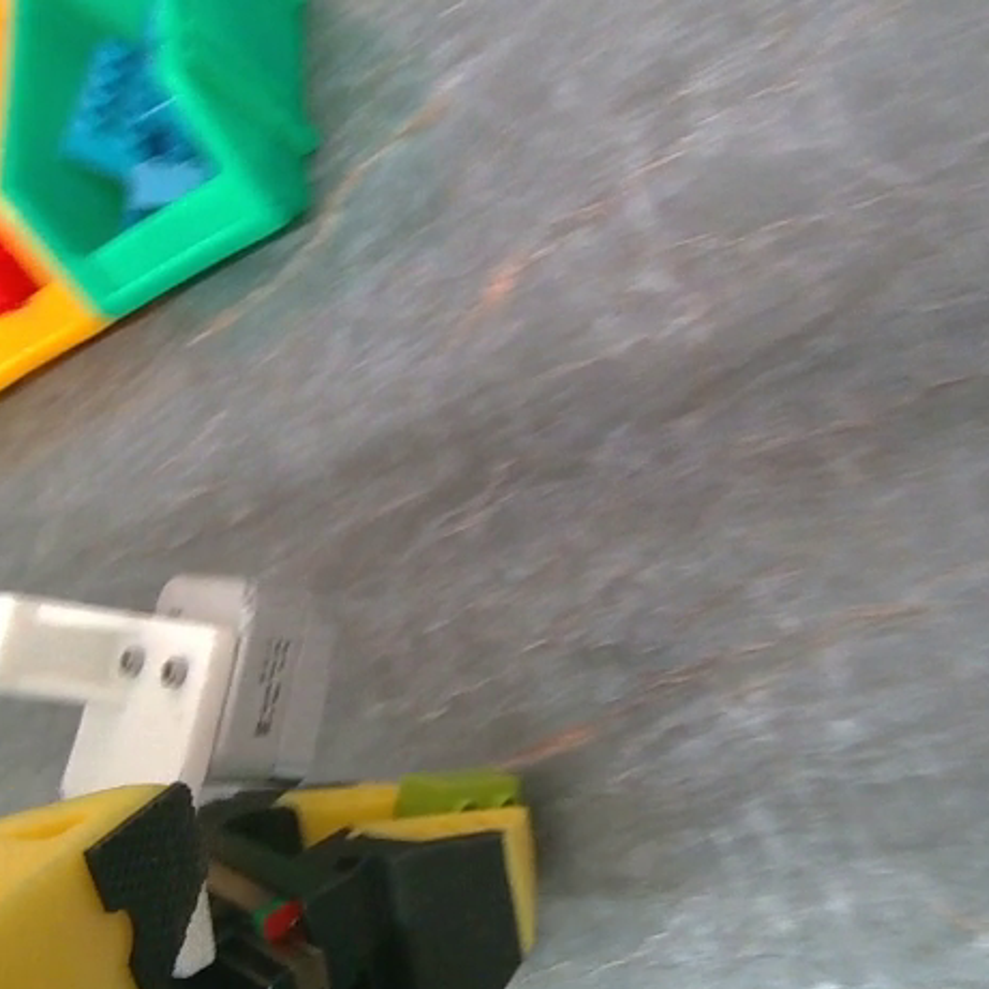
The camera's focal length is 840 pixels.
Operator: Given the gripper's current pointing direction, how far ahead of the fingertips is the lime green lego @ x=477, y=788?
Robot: ~12.4 centimetres
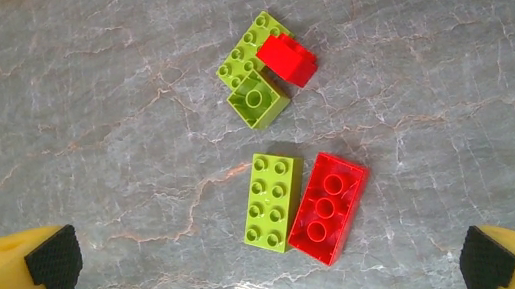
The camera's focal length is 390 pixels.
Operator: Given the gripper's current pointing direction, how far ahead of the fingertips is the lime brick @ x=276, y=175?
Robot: ~15.0 centimetres
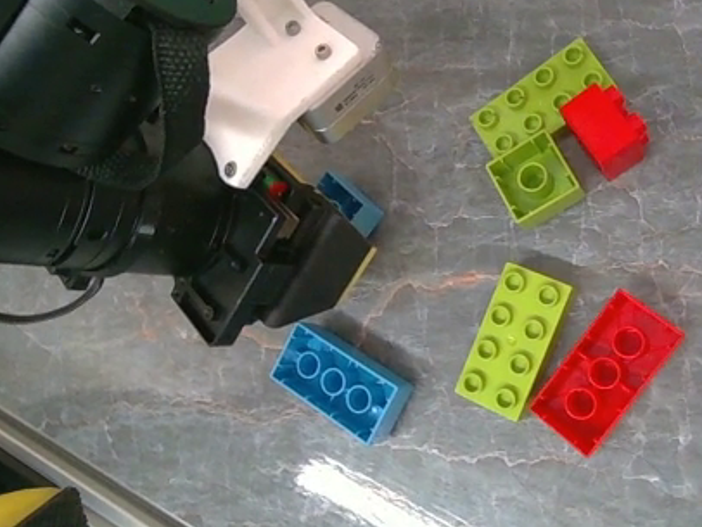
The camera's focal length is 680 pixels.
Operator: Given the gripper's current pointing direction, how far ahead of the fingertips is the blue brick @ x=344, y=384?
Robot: ~19.7 centimetres
